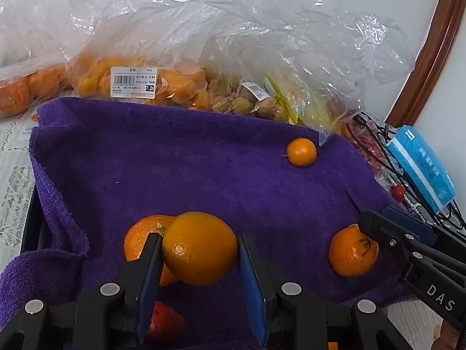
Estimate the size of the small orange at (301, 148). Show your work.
Real size ~ 3.3 cm
Edge pixels: (301, 137), (301, 167)
Size in the image = 167 - 137 = 30 px
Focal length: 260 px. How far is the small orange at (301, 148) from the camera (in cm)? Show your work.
Depth = focal length * real size / size in the image = 260 * 3.3 / 30 = 28.6 cm
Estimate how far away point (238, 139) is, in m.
0.269
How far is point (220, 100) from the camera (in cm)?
30.5
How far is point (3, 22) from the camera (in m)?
0.135
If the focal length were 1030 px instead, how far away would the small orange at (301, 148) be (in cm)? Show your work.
Depth = focal length * real size / size in the image = 1030 * 3.3 / 30 = 113.3 cm
